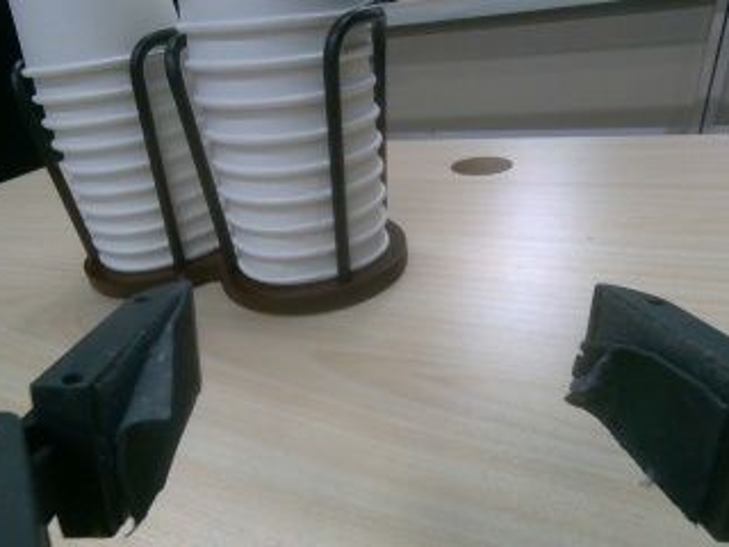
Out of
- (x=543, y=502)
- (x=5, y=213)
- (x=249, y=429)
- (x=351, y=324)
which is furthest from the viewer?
(x=5, y=213)

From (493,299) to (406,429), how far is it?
0.09 meters

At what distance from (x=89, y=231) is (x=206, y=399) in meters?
0.14

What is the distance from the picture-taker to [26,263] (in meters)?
0.34

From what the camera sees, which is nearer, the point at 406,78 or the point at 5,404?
the point at 5,404

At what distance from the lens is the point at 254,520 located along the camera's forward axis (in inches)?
5.76

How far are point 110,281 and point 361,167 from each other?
0.16 metres

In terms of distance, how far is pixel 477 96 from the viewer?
5.249 ft

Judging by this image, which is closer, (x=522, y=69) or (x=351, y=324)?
(x=351, y=324)

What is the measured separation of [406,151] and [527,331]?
28.9 centimetres

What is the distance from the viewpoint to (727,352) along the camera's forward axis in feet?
0.23

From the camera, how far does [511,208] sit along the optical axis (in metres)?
0.32

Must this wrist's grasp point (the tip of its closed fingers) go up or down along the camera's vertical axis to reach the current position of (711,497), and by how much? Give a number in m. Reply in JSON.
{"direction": "down", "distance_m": 0.025}

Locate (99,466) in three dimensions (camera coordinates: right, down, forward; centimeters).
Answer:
(-3.4, 2.5, 6.3)

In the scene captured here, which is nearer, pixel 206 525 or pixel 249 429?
pixel 206 525

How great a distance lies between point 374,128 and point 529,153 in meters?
0.23

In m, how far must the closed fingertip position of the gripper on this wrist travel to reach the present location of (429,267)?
0.16

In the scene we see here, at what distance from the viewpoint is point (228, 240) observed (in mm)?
254

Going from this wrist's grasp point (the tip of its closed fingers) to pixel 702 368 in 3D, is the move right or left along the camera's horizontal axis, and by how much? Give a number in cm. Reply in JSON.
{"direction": "right", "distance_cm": 4.4}

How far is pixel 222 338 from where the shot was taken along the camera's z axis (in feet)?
0.76

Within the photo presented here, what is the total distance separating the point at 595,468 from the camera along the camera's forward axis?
0.15m

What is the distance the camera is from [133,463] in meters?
0.07

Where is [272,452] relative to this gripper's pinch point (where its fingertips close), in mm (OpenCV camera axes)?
(-36, 55, 56)

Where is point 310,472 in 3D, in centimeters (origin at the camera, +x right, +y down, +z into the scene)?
(-1.7, 6.4, 15.9)

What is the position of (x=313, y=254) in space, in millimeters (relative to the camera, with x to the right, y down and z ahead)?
(-24, -9, 234)

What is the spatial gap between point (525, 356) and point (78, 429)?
168mm

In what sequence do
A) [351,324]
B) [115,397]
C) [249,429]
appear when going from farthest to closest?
[351,324]
[249,429]
[115,397]
